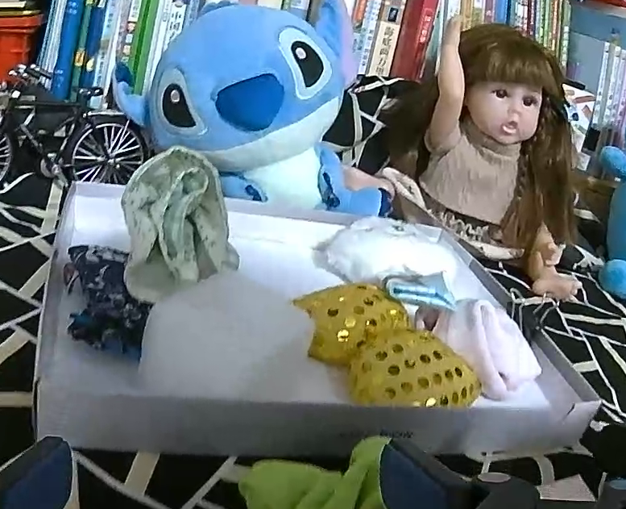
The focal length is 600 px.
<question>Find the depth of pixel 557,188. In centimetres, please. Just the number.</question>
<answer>54.1</answer>
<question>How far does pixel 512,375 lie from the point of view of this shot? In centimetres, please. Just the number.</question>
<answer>34.3</answer>
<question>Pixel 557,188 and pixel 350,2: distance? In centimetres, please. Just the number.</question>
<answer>25.5</answer>
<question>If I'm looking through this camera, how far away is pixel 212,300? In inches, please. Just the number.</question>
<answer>10.8</answer>
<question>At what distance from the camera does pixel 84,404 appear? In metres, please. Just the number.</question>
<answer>0.220</answer>
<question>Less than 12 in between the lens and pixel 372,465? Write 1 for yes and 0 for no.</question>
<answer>1</answer>
